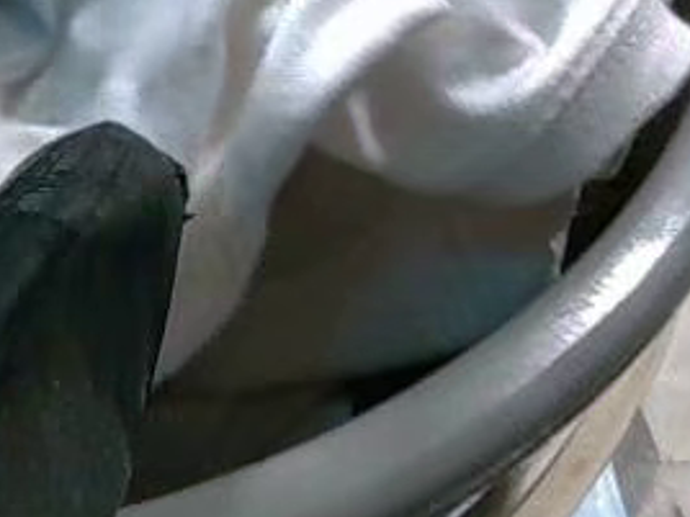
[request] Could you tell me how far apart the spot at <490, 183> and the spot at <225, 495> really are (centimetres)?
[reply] 5.4 centimetres
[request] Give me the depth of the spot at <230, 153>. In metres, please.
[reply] 0.127 metres
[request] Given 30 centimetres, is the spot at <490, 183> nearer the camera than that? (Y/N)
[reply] Y
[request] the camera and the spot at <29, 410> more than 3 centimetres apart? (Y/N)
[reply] Y
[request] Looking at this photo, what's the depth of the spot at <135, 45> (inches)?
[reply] 5.1 inches
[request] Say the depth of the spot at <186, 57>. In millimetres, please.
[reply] 123 millimetres
